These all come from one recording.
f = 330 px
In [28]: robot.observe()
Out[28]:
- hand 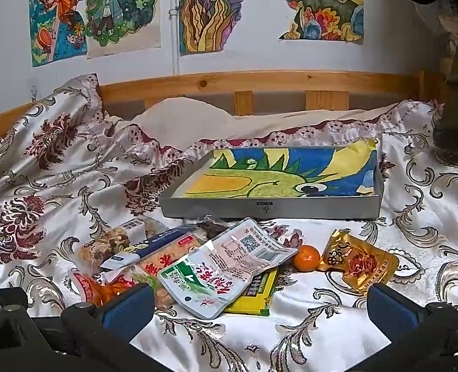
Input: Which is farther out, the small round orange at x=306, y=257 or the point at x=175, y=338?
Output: The small round orange at x=306, y=257
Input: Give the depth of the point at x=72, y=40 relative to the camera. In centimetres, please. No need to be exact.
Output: 88 centimetres
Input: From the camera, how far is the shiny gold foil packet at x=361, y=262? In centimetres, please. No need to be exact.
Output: 35 centimetres
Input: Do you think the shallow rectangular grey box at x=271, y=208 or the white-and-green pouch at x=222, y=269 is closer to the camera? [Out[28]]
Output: The white-and-green pouch
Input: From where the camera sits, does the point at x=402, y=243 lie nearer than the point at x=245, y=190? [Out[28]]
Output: Yes
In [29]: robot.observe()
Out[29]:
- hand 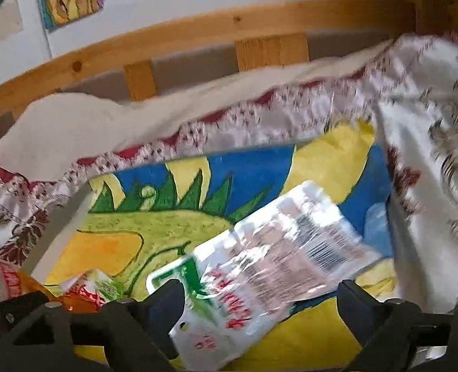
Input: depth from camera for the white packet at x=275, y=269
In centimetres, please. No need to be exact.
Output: 22 centimetres
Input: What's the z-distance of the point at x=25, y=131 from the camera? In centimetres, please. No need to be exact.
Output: 47 centimetres
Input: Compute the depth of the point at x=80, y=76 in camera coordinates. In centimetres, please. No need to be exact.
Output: 49 centimetres
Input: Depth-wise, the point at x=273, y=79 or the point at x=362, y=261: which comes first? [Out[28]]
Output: The point at x=362, y=261
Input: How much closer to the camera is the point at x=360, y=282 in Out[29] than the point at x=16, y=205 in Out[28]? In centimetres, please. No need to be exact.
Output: 27 centimetres
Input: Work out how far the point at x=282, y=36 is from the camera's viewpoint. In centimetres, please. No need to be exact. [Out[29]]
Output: 47 centimetres
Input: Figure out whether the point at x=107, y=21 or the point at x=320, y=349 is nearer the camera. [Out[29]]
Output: The point at x=320, y=349
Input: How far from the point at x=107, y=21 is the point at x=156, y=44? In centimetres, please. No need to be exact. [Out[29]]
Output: 13 centimetres
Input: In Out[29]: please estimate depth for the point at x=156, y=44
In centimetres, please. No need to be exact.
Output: 48 centimetres
